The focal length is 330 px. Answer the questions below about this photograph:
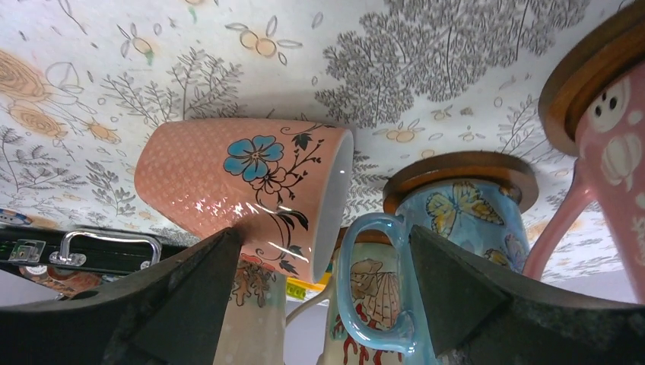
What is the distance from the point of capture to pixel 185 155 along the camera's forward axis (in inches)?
6.32

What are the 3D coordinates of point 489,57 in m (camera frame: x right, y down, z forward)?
(0.074, -0.058, 0.147)

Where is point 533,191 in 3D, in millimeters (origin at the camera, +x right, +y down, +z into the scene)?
(144, 3, 226)

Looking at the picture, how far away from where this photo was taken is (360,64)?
0.154 m

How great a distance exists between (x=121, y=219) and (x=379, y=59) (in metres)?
0.321

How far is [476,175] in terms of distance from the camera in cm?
21.1

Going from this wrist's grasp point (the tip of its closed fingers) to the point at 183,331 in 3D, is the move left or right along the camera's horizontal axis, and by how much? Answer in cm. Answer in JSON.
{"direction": "left", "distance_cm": 3.9}

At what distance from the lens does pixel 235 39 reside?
0.147 m

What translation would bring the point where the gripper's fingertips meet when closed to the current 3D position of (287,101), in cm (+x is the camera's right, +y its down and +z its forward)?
(-2.0, -6.4, 2.9)

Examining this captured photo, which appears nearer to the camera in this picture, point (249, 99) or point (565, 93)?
point (565, 93)

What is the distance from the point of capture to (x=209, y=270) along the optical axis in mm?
109

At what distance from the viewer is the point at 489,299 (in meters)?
0.076

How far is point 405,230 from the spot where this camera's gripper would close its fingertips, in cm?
9.2

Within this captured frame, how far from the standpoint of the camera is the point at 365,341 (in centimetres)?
18.7

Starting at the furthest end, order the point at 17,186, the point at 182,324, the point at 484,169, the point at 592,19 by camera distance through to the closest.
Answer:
1. the point at 17,186
2. the point at 484,169
3. the point at 592,19
4. the point at 182,324

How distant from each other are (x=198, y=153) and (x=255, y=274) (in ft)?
0.416

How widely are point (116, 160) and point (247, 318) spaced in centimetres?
15.2

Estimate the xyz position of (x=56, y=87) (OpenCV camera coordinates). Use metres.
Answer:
(-0.148, -0.055, 0.179)

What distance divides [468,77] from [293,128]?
0.287ft

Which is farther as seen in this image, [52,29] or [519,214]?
[519,214]

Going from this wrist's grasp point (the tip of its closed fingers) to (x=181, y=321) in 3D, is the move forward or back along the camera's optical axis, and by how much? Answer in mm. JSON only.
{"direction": "back", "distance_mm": 60}

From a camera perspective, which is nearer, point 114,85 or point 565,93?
point 565,93

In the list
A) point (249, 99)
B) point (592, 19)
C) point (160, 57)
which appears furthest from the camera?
point (249, 99)

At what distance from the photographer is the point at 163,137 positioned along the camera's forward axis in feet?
0.567

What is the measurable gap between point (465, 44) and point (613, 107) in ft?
0.216

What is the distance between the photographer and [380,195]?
10.49 inches

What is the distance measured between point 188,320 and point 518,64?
0.550 feet
